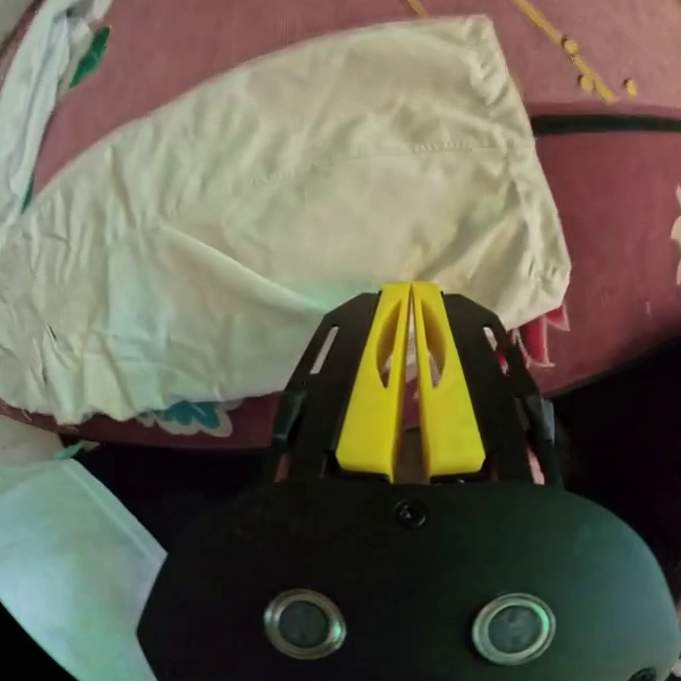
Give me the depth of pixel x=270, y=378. approximately 28.2 cm
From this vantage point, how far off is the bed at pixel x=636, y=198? approximately 17.3 cm
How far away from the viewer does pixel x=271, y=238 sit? approximately 24.1 cm
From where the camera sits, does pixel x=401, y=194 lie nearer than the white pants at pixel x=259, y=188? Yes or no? yes
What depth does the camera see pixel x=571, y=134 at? approximately 17.4 cm
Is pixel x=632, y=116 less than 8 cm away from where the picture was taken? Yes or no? no
